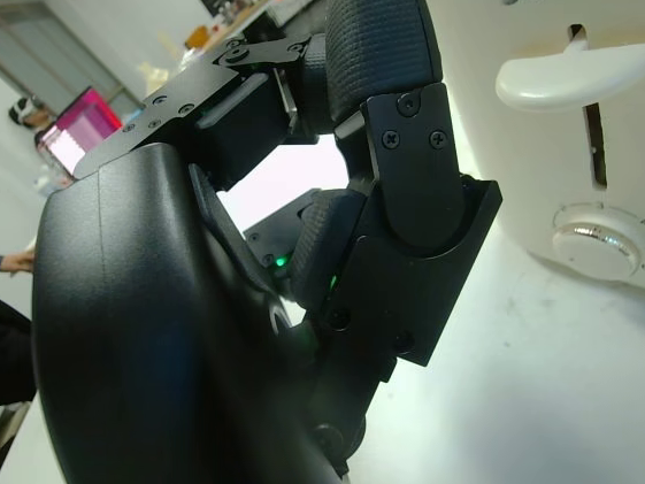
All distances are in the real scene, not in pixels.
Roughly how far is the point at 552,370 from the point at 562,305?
36 mm

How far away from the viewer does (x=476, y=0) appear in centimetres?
11.0

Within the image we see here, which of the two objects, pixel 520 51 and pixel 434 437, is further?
pixel 434 437

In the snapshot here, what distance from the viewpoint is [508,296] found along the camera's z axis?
21.1cm

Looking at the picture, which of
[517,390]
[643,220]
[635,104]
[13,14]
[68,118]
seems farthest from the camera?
[13,14]

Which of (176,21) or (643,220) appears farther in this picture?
(176,21)

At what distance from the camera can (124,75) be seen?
3.697 meters

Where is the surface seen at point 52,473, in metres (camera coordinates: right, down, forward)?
(-0.287, 0.246, 0.340)

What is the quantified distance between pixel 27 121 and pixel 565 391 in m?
3.635

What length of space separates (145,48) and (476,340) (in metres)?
4.397

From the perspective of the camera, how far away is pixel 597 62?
93mm

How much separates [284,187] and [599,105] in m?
0.344

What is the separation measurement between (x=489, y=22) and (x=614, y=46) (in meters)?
0.036

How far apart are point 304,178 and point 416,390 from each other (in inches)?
10.83

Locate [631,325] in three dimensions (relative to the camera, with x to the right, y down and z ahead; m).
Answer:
(0.145, 0.039, 0.170)

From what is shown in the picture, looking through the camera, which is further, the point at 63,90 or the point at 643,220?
the point at 63,90

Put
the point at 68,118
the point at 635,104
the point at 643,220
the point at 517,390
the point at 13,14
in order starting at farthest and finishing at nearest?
1. the point at 13,14
2. the point at 68,118
3. the point at 517,390
4. the point at 643,220
5. the point at 635,104

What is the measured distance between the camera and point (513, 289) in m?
0.212

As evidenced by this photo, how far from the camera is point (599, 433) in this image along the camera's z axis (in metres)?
0.153

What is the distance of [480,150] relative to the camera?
168 millimetres

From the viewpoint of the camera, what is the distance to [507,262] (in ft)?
0.732

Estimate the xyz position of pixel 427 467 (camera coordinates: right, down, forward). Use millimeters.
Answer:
(53, 115, 181)

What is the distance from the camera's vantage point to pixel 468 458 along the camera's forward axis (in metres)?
0.174
